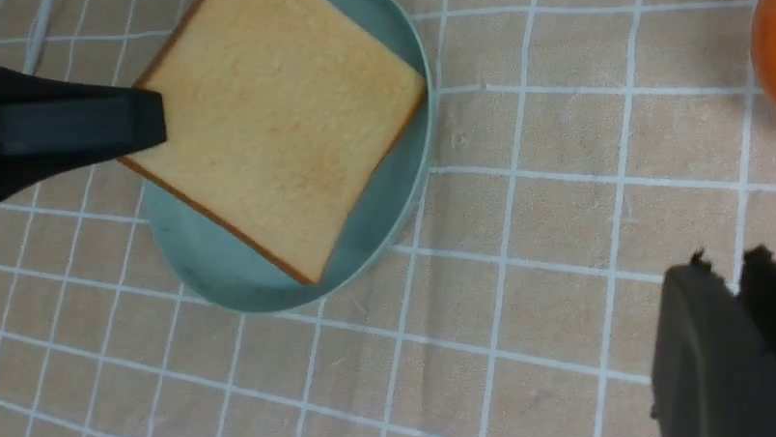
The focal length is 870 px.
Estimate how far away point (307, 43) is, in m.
0.40
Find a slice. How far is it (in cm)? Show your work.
Pixel: (291, 95)
Edge pixels: (205, 214), (341, 13)
Span in the image = sqrt((341 - 205)^2 + (214 - 13)^2) = 243 px
Real span ≈ 11.2 cm
Distance = focal length * real span / span in the image = 870 * 11.2 / 243 = 40.1 cm
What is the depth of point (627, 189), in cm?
37.8
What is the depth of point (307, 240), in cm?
40.0
